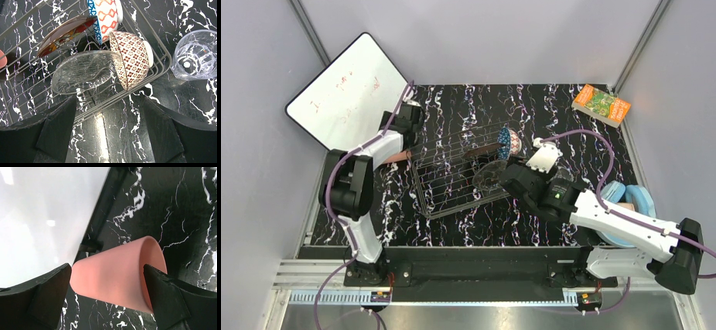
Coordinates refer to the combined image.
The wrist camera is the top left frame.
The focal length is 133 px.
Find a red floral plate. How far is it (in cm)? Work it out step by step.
Location: (64, 34)
Edge pixels: (38, 50), (91, 16)
Apparent span = √((91 - 38)² + (50 - 16)²) = 63 px
True span ≈ 12.3 cm
Depth = focal length × true span / apparent span = 133 × 12.3 / 63 = 26.0 cm
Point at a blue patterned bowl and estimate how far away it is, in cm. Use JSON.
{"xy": [105, 15], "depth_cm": 24.2}
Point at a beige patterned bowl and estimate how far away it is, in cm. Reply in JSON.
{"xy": [132, 59], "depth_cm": 22.4}
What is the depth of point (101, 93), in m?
0.34
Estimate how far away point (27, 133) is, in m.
0.06
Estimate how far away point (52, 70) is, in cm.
38.8
